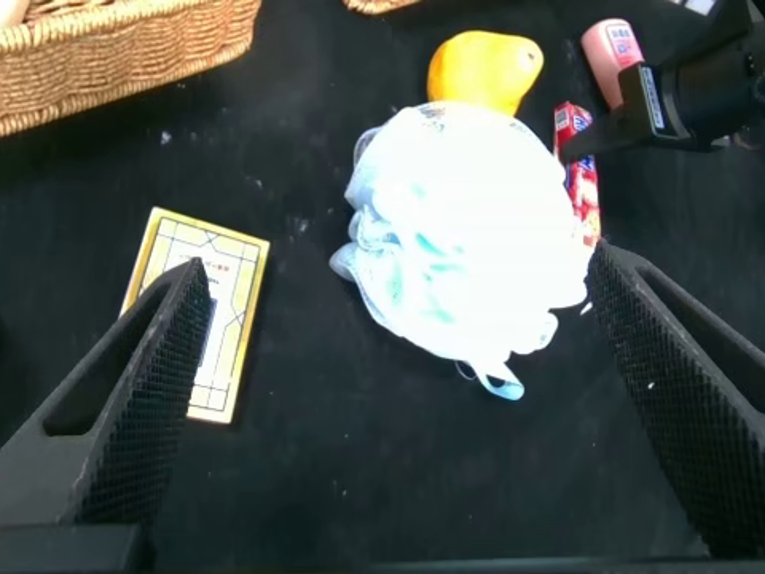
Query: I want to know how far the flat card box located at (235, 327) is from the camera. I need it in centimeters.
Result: 26.4 centimeters
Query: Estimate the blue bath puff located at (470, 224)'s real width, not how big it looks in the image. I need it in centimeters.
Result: 15.0 centimeters
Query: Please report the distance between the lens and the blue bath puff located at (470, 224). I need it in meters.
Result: 0.249 meters
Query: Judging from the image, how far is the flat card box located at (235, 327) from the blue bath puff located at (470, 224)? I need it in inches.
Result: 5.1 inches
